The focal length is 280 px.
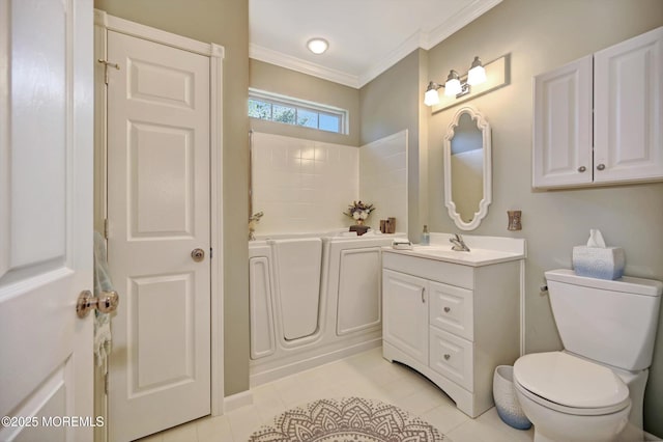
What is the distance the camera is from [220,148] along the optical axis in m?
1.58

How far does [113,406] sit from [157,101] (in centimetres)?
156

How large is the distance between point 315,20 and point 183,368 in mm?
2703

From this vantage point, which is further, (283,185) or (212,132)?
(283,185)

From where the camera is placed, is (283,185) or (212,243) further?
(283,185)

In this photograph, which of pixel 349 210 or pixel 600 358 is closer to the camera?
pixel 600 358

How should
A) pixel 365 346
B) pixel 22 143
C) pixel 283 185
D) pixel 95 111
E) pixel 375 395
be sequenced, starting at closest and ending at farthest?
pixel 22 143 < pixel 95 111 < pixel 375 395 < pixel 365 346 < pixel 283 185

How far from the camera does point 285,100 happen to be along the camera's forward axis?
300cm

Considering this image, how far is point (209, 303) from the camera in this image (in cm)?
159

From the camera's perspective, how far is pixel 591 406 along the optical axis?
3.53ft

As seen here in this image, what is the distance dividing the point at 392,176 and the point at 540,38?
4.89 ft

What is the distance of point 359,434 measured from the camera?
148 centimetres

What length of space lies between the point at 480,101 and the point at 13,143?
8.20 feet

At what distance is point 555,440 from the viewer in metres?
1.20

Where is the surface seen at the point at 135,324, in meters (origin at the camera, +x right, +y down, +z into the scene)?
(-1.01, 0.53, 1.42)

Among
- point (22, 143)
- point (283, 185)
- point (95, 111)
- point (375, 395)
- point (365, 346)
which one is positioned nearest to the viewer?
point (22, 143)

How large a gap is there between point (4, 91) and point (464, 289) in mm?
1840

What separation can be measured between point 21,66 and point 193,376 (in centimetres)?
159

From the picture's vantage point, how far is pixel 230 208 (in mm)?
1642

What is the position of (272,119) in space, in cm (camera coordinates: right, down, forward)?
(-62, -107, 293)

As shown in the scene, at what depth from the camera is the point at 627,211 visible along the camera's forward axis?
1433 mm

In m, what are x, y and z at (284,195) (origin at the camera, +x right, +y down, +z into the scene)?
(-0.50, -0.27, 2.92)

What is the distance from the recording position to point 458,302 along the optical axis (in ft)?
5.40
